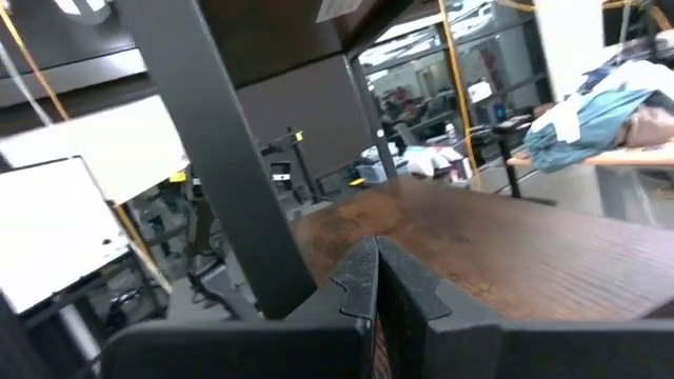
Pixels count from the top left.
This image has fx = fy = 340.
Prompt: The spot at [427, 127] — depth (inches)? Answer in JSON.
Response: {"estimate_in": 154.0}

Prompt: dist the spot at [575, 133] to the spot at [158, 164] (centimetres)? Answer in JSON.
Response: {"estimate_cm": 302.7}

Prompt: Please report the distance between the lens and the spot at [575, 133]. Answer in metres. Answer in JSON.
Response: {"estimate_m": 1.585}

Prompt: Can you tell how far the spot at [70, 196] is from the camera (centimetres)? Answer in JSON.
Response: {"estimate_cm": 242.0}

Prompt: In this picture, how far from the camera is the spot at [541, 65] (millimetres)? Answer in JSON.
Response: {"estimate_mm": 5056}

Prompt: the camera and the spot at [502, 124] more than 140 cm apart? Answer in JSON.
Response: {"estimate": true}

